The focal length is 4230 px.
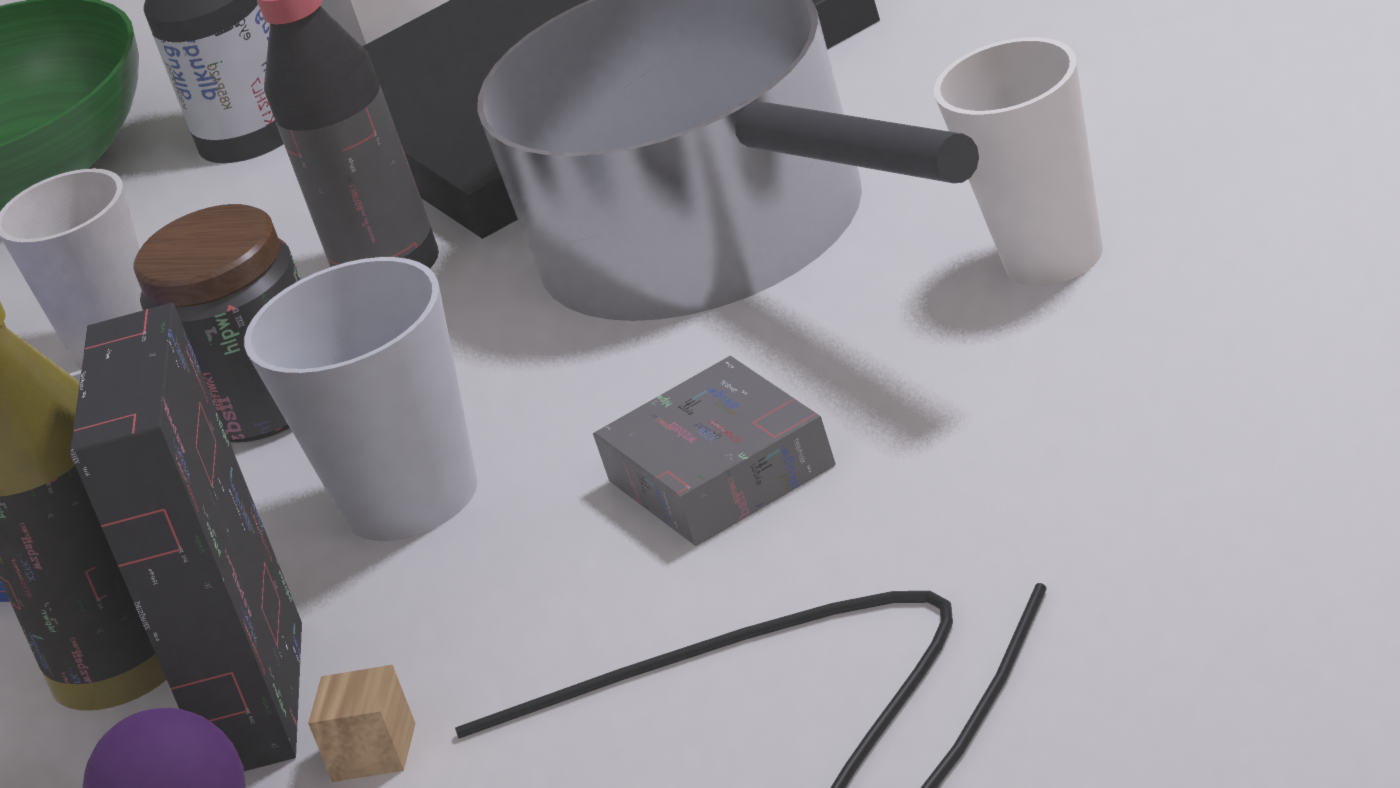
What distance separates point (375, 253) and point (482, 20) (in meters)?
0.223

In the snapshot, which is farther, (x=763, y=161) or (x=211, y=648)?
(x=763, y=161)

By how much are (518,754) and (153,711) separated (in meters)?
0.151

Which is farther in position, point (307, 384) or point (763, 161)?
point (763, 161)

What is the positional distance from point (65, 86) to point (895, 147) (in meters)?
0.683

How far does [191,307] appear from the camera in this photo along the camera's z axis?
1.983m

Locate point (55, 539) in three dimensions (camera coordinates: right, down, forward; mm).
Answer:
(-277, 63, 1818)

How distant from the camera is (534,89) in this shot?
2094 mm

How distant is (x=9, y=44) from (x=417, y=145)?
0.327 metres

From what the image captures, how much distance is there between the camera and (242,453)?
6.618 feet

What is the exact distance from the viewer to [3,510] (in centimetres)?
181.1

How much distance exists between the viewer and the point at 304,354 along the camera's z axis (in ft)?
6.330

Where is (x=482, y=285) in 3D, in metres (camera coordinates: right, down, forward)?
(-0.107, -0.054, 2.089)

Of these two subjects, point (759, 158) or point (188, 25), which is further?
point (188, 25)

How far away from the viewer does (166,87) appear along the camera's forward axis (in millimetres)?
2375

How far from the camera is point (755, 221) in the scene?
1.993 m

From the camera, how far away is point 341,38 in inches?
81.02
